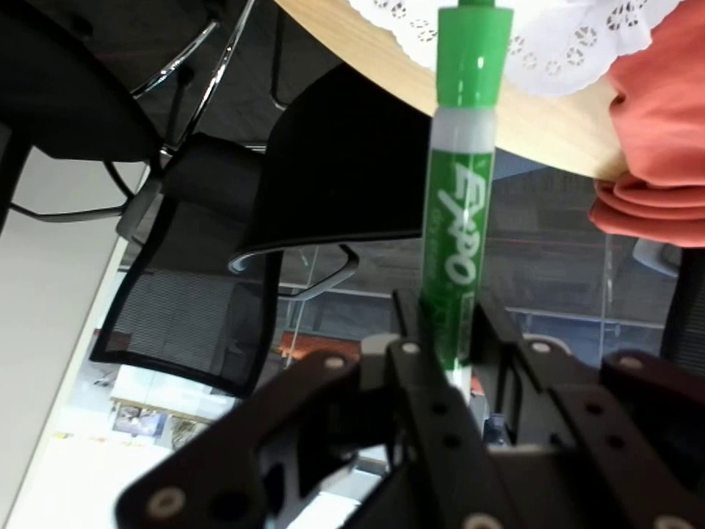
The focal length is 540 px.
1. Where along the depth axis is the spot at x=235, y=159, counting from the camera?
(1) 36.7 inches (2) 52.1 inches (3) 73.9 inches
(2)
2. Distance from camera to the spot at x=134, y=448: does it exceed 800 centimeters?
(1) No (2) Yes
(1)
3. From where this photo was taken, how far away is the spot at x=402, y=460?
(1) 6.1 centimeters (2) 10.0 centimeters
(2)
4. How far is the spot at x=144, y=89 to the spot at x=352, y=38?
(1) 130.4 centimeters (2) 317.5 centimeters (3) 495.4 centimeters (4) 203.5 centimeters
(1)
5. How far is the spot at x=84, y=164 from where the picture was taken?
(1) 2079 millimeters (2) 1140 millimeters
(1)
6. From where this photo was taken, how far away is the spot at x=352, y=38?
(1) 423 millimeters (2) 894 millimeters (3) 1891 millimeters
(1)
